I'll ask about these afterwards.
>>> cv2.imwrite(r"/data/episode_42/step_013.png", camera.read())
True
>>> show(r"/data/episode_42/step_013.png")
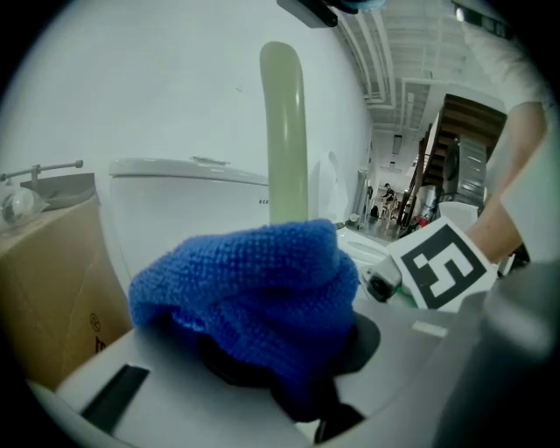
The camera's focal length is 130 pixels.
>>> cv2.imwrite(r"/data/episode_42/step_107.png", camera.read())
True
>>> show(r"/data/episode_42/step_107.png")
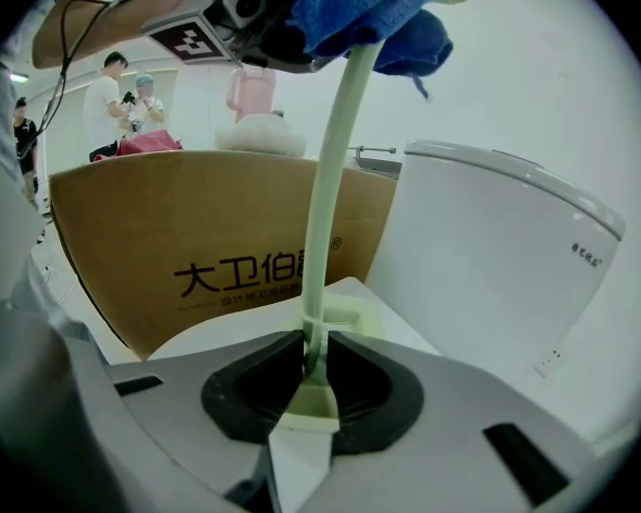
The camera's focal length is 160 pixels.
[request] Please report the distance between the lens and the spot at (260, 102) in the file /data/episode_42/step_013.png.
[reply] About 44.8 centimeters.
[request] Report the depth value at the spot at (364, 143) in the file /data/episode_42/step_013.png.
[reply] About 197.3 centimeters.
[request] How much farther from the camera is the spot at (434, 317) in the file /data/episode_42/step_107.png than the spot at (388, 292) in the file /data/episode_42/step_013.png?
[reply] 15.8 centimeters.
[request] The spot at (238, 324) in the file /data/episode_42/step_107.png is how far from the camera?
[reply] About 22.6 centimeters.
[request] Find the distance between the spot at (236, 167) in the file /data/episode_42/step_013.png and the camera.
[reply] About 47.2 centimeters.
